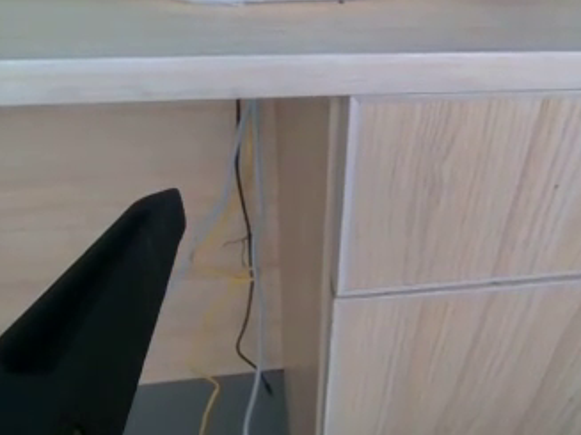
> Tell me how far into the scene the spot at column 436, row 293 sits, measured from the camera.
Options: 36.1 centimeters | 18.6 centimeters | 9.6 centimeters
36.1 centimeters
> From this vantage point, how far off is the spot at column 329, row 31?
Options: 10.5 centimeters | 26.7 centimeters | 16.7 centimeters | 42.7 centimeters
26.7 centimeters
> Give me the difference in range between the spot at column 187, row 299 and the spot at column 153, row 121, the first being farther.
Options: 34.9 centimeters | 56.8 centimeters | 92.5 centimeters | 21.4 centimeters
21.4 centimeters
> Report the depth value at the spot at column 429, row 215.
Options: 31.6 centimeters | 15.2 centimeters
31.6 centimeters
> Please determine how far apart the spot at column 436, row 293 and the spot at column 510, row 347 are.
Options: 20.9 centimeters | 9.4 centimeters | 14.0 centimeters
9.4 centimeters
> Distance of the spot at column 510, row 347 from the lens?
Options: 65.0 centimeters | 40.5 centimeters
40.5 centimeters
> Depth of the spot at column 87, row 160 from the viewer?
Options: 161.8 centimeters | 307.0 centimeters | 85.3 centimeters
85.3 centimeters
